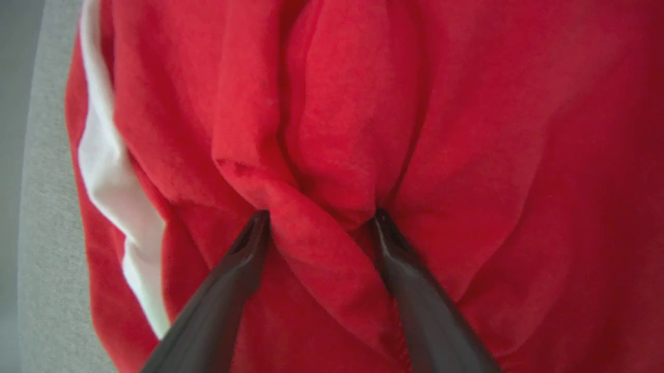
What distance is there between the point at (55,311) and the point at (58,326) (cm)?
About 0.9 cm.
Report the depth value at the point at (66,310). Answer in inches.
It's about 5.3 in away.
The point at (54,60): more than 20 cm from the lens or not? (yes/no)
No.
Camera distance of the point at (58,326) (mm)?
Looks like 137 mm.
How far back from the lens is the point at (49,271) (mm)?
The depth is 134 mm.
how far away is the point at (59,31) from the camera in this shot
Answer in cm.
The camera is 12.4 cm from the point at (59,31).
